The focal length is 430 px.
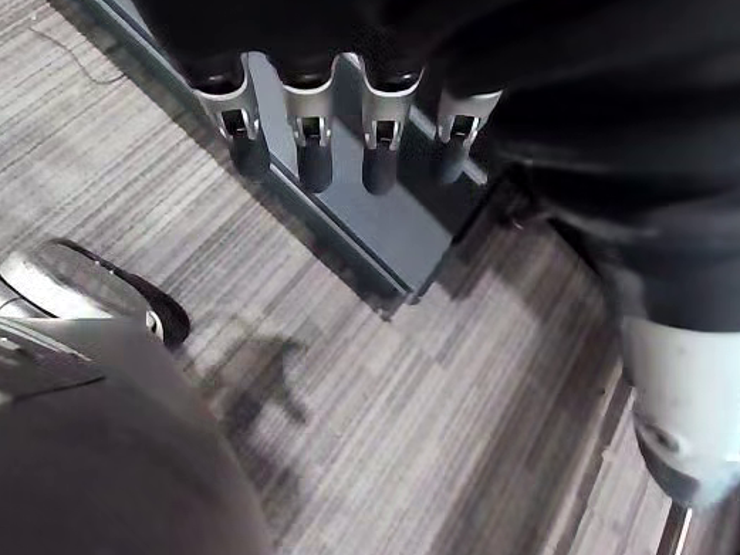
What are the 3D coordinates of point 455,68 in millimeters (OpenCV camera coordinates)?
(14, -35, 74)

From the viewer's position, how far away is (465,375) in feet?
2.320

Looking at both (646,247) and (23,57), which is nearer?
(646,247)

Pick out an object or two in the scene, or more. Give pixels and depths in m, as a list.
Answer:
- dark low shelf [387, 224]: 0.543 m

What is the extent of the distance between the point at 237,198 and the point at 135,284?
6.95 inches

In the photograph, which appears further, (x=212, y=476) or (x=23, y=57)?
(x=23, y=57)

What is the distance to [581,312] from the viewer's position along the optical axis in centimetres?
82.7

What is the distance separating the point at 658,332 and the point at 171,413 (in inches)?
7.80

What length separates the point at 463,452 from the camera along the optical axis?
0.682m

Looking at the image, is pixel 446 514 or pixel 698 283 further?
pixel 446 514

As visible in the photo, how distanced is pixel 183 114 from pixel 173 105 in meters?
0.016

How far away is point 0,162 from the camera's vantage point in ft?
1.676

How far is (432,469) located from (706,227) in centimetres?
65.7

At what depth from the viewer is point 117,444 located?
5.74 inches

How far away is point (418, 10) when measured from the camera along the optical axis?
2.56 inches

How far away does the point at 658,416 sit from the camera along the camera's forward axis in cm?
12.0

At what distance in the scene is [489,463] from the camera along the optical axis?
697 mm

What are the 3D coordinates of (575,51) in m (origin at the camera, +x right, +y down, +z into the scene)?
(0.028, -0.030, 0.060)
